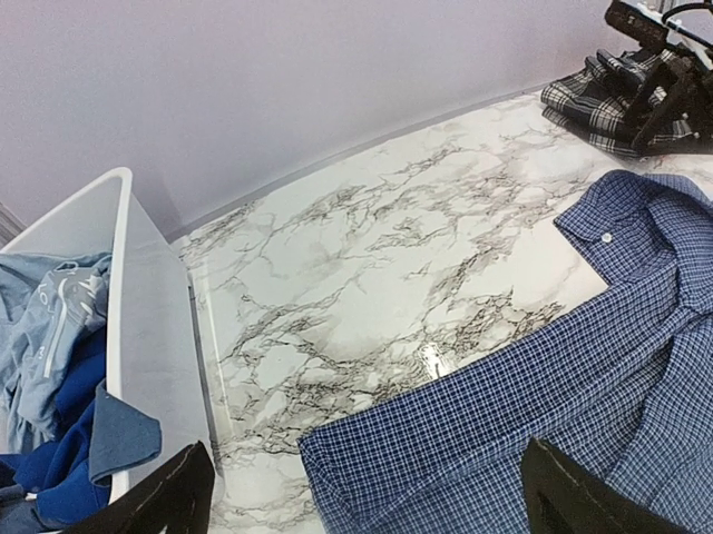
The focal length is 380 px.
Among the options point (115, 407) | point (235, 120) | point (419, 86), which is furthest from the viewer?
point (419, 86)

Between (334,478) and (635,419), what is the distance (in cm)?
27.5

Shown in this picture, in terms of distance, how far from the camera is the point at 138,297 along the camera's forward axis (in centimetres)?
26.7

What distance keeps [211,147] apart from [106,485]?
1.337 feet

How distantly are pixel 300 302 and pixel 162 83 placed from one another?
0.301 metres

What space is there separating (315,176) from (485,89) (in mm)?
304

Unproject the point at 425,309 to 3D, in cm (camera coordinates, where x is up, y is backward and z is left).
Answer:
(-3.5, -36.7, -6.1)

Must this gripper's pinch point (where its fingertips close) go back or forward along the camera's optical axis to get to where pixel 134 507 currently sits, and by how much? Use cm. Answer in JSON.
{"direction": "back", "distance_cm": 3.5}

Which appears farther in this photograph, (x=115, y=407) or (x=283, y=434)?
(x=283, y=434)

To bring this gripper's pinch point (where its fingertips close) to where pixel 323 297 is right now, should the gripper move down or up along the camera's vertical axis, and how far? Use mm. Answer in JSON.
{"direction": "up", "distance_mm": 29}

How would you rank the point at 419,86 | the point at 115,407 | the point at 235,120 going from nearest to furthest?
the point at 115,407 → the point at 235,120 → the point at 419,86

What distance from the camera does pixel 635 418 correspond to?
261 mm

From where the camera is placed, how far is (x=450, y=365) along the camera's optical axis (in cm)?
33.2

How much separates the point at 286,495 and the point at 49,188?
47.6cm

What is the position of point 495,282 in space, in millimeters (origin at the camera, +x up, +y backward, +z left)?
(-8, -368, -134)

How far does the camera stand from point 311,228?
1.479 feet

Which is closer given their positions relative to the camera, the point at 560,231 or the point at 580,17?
the point at 560,231

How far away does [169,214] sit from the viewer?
1.623 ft

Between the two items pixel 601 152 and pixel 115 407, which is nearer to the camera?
pixel 115 407

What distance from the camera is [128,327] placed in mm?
234

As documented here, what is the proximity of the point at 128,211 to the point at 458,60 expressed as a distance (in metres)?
0.465

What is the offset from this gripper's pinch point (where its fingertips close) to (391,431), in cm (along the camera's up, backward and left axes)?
(-8.0, -20.7, -2.3)

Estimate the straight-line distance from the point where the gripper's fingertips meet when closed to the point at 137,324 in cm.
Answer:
23.6

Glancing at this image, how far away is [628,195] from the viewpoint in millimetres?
366

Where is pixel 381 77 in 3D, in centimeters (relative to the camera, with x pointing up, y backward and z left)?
(26.4, -45.5, -2.4)

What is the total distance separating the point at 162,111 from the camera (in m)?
0.377

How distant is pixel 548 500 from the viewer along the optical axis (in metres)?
0.076
